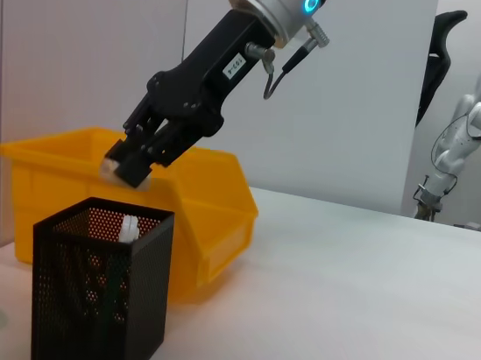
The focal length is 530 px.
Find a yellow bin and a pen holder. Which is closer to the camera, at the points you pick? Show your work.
Yellow bin: at (55, 169), depth ≈ 48.9 cm
Pen holder: at (100, 287), depth ≈ 35.4 cm
Depths: 35.4 < 48.9
Answer: pen holder
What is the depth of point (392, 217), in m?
0.83
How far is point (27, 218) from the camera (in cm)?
51.7
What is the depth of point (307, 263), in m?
0.62
